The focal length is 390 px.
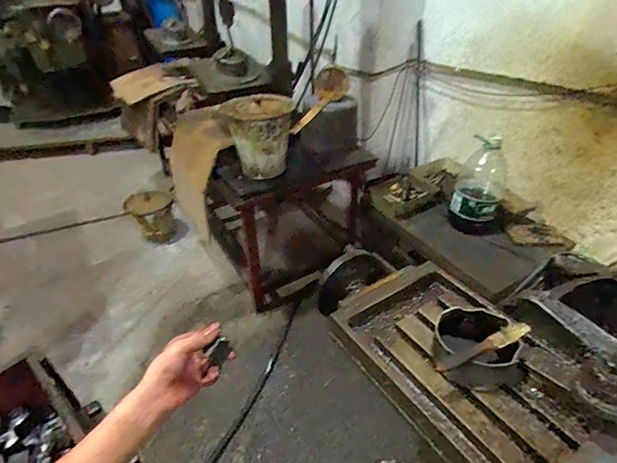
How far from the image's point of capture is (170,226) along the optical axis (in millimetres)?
2192

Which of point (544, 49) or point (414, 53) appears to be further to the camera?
point (414, 53)

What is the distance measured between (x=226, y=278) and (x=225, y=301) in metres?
0.123

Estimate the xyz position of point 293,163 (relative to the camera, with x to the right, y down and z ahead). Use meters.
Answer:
(-0.059, -0.264, 1.518)

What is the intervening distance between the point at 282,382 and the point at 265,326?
0.269m

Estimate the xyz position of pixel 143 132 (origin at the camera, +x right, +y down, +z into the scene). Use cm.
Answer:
(-111.7, -66.8, 262.7)

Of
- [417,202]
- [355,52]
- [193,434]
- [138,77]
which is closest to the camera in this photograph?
[193,434]

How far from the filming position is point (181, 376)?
0.474m

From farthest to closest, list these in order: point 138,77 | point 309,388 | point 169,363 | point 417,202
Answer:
point 138,77 > point 417,202 > point 309,388 > point 169,363

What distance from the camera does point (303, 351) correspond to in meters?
1.624

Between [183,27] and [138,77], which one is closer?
[138,77]

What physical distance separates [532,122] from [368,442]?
142.9 cm

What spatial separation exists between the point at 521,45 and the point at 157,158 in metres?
2.001

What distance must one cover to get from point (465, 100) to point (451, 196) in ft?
2.169

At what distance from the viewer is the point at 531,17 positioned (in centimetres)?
152.1

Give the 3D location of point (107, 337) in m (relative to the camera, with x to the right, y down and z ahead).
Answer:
(-0.876, 0.460, 1.685)

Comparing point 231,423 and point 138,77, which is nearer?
point 231,423

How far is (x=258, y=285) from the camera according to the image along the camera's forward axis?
1.859 meters

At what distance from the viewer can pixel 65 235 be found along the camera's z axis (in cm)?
227.9

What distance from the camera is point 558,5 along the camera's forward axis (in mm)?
1429

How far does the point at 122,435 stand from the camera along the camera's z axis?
423 millimetres

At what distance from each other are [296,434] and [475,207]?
1062 mm

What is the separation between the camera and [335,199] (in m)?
2.722
